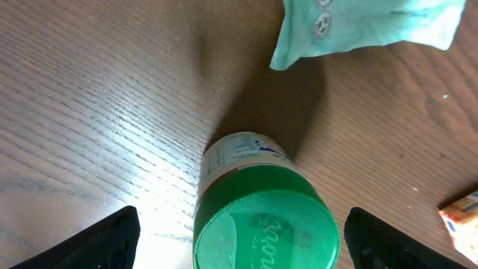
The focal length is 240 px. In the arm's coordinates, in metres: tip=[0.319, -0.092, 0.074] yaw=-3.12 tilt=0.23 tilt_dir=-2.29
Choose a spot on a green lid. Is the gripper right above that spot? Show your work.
Green lid: pixel (266, 226)
Spot straight below the gripper: (237, 218)
Error right in the image ≈ 0.012 m
Error up in the image ≈ -0.004 m
Image right, in the arm's axes = (cos(yaw), sin(yaw)) = (cos(-3.12), sin(-3.12)) = (-1.000, -0.022)
Image up, in the arm's axes = (-sin(yaw), cos(yaw)) = (0.022, -1.000)
Move = error right × image right + error up × image up = 0.012 × (-1.000, -0.022) + (-0.004) × (0.022, -1.000) = (-0.012, 0.004) m
New position = tip + move = (0.319, -0.092) + (-0.012, 0.004) = (0.307, -0.088) m
Distance to move = √((-0.012)² + 0.004²) = 0.013 m
Lined up (within 0.02 m)? 0.013 < 0.02, so yes
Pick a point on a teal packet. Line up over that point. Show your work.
Teal packet: pixel (329, 26)
Spot straight below the gripper: (237, 218)
Error right in the image ≈ 0.058 m
Error up in the image ≈ 0.080 m
Image right, in the arm's axes = (cos(yaw), sin(yaw)) = (cos(-3.12), sin(-3.12)) = (-1.000, -0.022)
Image up, in the arm's axes = (-sin(yaw), cos(yaw)) = (0.022, -1.000)
Move = error right × image right + error up × image up = 0.058 × (-1.000, -0.022) + 0.080 × (0.022, -1.000) = (-0.056, -0.081) m
New position = tip + move = (0.319, -0.092) + (-0.056, -0.081) = (0.263, -0.173) m
Distance to move = √((-0.056)² + (-0.081)²) = 0.098 m
Lined up before moving (within 0.02 m)? 0.098 ≥ 0.02, so no
